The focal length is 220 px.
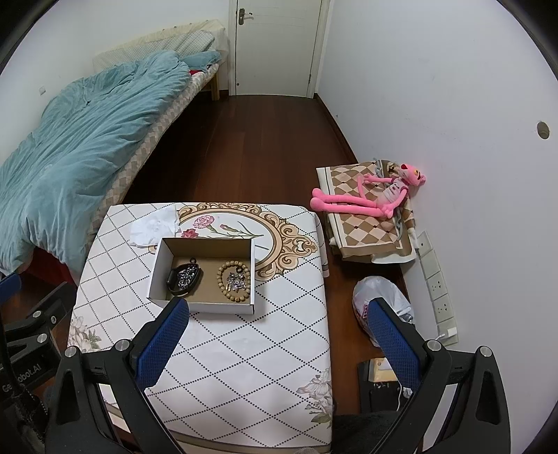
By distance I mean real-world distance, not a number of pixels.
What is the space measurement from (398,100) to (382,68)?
25.9 centimetres

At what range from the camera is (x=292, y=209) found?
514 mm

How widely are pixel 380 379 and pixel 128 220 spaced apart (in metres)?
0.960

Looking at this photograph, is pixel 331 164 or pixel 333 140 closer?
pixel 331 164

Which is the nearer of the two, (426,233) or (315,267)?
(315,267)

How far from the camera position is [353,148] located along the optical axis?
1326 millimetres

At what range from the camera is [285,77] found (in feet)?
5.971

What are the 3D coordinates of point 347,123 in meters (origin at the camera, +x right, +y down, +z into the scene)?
(0.515, -0.832, 1.356)

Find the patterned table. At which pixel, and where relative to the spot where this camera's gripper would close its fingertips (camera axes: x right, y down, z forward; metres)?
(244, 349), offset (-0.057, 0.157, 0.205)

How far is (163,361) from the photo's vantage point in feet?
0.230

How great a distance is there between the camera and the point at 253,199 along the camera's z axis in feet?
3.688

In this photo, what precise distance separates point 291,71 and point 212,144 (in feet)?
4.231

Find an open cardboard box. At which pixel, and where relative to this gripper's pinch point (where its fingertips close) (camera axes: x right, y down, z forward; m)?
[157, 269], offset (-0.215, 0.020, 0.211)

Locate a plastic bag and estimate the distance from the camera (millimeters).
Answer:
(381, 285), 767 millimeters

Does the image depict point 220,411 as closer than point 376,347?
Yes

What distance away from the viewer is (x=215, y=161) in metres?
1.278

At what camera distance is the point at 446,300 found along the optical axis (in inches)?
21.54

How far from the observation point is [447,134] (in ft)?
1.642

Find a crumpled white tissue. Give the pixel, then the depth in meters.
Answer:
(155,224), 0.449 meters

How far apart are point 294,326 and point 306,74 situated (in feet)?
7.785

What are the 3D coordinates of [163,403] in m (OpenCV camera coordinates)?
(-0.201, 0.294, 0.256)

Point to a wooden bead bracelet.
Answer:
(234, 278)

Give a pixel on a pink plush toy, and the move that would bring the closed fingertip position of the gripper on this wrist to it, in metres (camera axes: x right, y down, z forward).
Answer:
(390, 195), offset (0.447, -0.202, 0.624)
